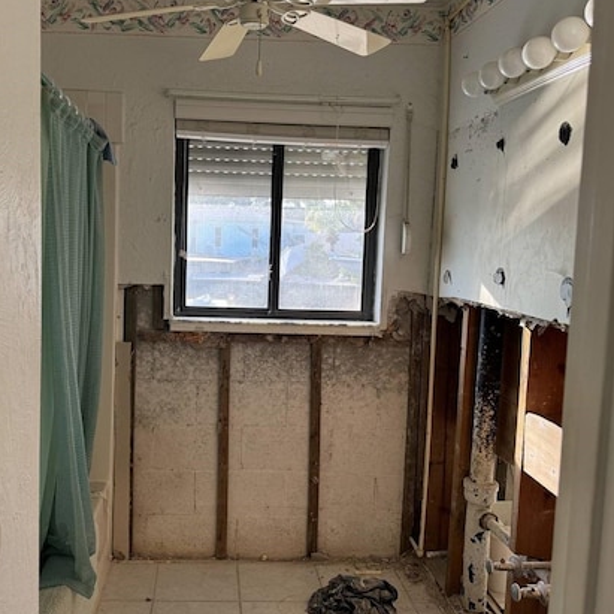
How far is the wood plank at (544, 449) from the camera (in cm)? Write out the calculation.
Edge pixels: (527, 413), (556, 497)
Real size ≈ 29.0 cm
Size in pixels = √((556 − 527)² + (497 − 413)²) = 89 px
Focal length ≈ 590 px
Depth = focal length × real size / size in pixels = 590 × 29.0 / 89 = 192.2 cm
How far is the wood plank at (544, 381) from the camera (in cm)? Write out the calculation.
Edge pixels: (550, 326), (544, 418)
Real size ≈ 32.1 cm
Size in pixels = √((550 − 544)² + (418 − 326)²) = 92 px
Depth = focal length × real size / size in pixels = 590 × 32.1 / 92 = 205.9 cm
